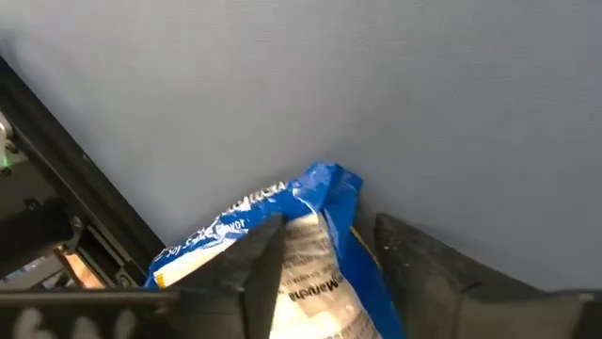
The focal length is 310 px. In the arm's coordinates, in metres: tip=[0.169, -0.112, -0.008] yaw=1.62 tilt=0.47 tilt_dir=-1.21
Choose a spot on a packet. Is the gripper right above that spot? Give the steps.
Packet: at (333, 300)
Going straight down, the gripper lands at: (331, 225)
Offset right in the picture: about 0.009 m
Offset up in the picture: about -0.010 m
Picture right, in the arm's axes = (cos(yaw), sin(yaw)) = (cos(1.62), sin(1.62)) = (-0.049, 0.999)
Picture up, in the arm's axes = (-sin(yaw), cos(yaw)) = (-0.999, -0.049)
Move = offset right * picture right + offset up * picture up = 0.009 * (-0.049, 0.999) + (-0.010) * (-0.999, -0.049) = (0.010, 0.009) m
Goal = tip + move = (0.169, -0.112) + (0.010, 0.009) = (0.179, -0.103) m
Length of the move = sqrt(0.010^2 + 0.009^2) = 0.013 m
Lined up (within 0.02 m)? 0.013 < 0.02, so yes
